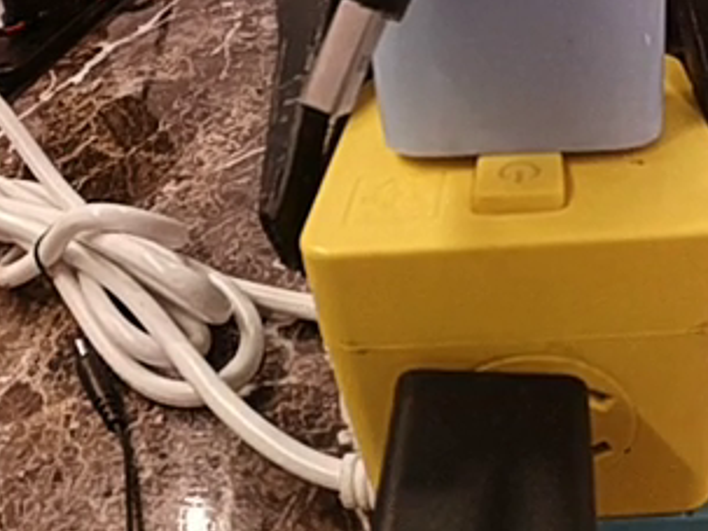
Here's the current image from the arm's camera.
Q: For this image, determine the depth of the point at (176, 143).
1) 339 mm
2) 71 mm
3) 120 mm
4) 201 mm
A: 1) 339 mm
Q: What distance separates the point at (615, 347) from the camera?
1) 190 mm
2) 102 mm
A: 2) 102 mm
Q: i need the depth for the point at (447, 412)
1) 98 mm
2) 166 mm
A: 1) 98 mm
